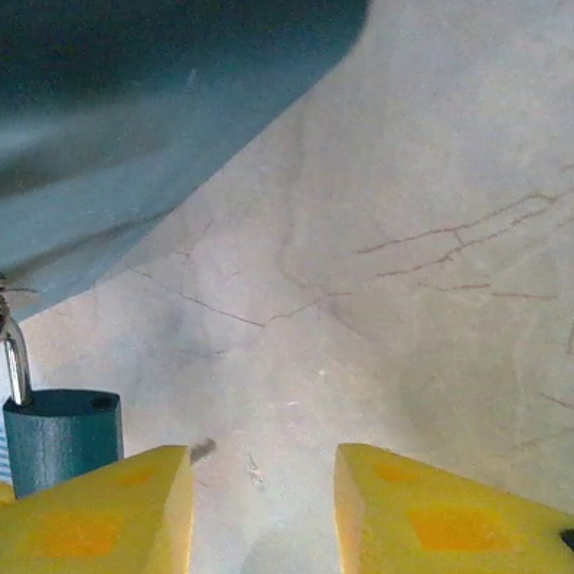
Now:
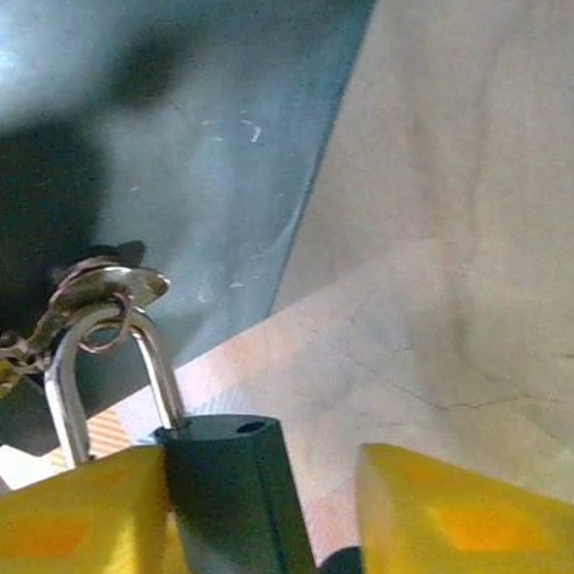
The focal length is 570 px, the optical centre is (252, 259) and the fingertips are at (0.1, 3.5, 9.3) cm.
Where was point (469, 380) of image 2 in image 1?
[285, 292]
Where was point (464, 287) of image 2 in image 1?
[287, 206]
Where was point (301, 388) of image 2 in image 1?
[129, 338]
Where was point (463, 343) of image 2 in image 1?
[282, 258]
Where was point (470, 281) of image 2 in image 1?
[292, 200]
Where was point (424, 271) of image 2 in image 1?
[255, 197]
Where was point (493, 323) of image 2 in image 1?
[307, 234]
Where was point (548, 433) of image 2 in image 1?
[345, 324]
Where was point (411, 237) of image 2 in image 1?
[246, 167]
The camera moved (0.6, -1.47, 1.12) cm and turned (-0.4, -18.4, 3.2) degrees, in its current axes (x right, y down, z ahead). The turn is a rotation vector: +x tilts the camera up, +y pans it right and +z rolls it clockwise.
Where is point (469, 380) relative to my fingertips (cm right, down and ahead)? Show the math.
Match in image 1: (285, 292)
Lens distortion: small
Corrected for the turn = (285, 292) rotated by (0.4, 18.4, -3.2) degrees = (481, 283)
Parallax in y = 283 - 380 = -97 px
Pixels from centre = 283 - 259 = 24 px
Depth = (focal length * move down - pixels from centre * move ahead) / parallax = (570 * (-1.47) - 24 * 1.12) / (-97) = (-837.9 - 26.88) / (-97) = -864.78 / (-97) = 8.9 cm
Right of the camera = (x - centre x) * depth / focal length = (469 - 252) * 8.9 / 570 = 3.4 cm
Down from the camera = (y - centre y) * depth / focal length = (380 - 259) * 8.9 / 570 = 1.9 cm
Offset = (right, down, depth) - fingertips = (3.4, 1.9, 8.9) - (0.1, 3.5, 9.3) = (3.3, -1.6, -0.4) cm
If I closed now, would that point be between the fingertips? maybe
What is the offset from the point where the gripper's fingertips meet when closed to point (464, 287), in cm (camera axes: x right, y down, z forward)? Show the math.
Match in image 1: (287, 206)
Lens distortion: small
Corrected for the turn = (287, 206) rotated by (0.4, 18.4, -3.2) degrees = (478, 190)
Parallax in y = 190 - 287 = -97 px
Pixels from centre = 190 - 259 = -69 px
Depth = (focal length * move down - pixels from centre * move ahead) / parallax = (570 * (-1.47) - (-69) * 1.12) / (-97) = (-837.9 - (-77.28)) / (-97) = -760.62 / (-97) = 7.8 cm
Right of the camera = (x - centre x) * depth / focal length = (464 - 252) * 7.8 / 570 = 2.9 cm
Down from the camera = (y - centre y) * depth / focal length = (287 - 259) * 7.8 / 570 = 0.4 cm
Offset = (right, down, depth) - fingertips = (2.9, 0.4, 7.8) - (0.1, 3.5, 9.3) = (2.8, -3.1, -1.5) cm
If I closed now, would that point be between the fingertips? no
